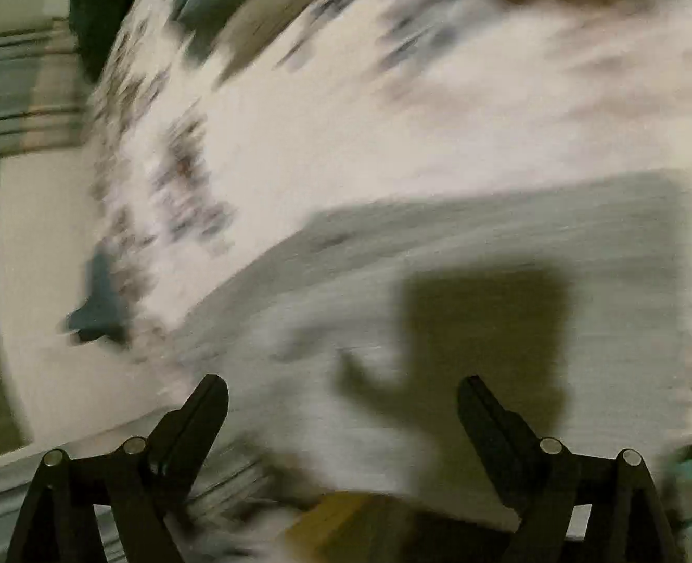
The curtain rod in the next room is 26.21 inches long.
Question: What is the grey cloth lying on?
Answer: A pale, flower-patterned cloth

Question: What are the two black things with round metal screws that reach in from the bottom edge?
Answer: They are the fingers of a gripper.

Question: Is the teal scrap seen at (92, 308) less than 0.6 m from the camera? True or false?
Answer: False.

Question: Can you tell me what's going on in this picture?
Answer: A blurry, tilted view shows a black gripper above a grey cloth spread on pale patterned fabric, with a dark shadow falling across the cloth.

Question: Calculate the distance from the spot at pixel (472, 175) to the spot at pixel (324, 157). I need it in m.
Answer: 0.133 m.

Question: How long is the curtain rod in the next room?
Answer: 26.21 inches

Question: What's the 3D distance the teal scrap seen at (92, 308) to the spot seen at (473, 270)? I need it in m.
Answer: 1.140 m.

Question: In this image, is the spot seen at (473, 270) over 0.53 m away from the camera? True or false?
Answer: False.

